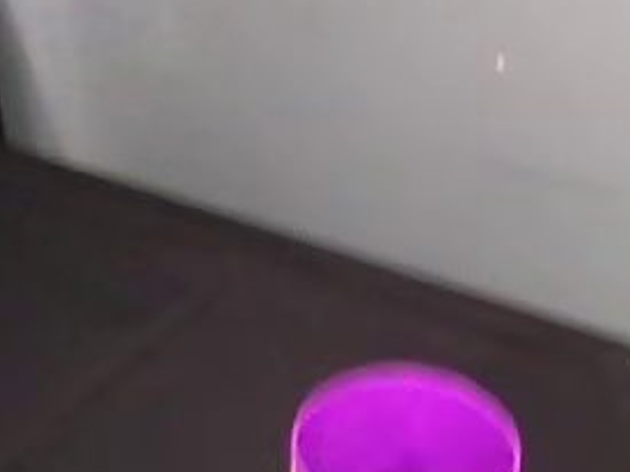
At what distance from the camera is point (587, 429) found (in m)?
0.41

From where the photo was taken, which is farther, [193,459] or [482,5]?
[482,5]

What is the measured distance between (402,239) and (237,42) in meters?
0.24

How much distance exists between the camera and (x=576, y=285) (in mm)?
766

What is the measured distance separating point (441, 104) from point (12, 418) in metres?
0.47

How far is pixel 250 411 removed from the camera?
1.369 ft

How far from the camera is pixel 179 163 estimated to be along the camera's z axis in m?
0.96

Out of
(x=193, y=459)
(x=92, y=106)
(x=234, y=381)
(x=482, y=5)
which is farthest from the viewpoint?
(x=92, y=106)

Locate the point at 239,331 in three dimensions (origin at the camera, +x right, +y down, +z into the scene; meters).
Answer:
(-0.039, 0.050, 0.471)

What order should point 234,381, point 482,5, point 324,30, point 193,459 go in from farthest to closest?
point 324,30, point 482,5, point 234,381, point 193,459

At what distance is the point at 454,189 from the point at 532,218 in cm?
7.3

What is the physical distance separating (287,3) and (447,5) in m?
0.16

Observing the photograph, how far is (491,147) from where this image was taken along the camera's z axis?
0.76 metres

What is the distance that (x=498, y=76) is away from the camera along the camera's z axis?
0.73 meters

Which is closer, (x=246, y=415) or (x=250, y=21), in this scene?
(x=246, y=415)

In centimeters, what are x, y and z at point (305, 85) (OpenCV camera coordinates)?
(-0.8, -13.7, 83.2)

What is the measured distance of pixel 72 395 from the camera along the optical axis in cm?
42.5

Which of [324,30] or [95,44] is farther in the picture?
[95,44]

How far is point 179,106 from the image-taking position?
0.93m

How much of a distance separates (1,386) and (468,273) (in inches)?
19.21

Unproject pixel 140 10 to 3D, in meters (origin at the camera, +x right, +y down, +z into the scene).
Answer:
(-0.171, -0.223, 0.901)

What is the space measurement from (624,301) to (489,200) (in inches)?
5.57

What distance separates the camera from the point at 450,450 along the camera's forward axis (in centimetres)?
27.5
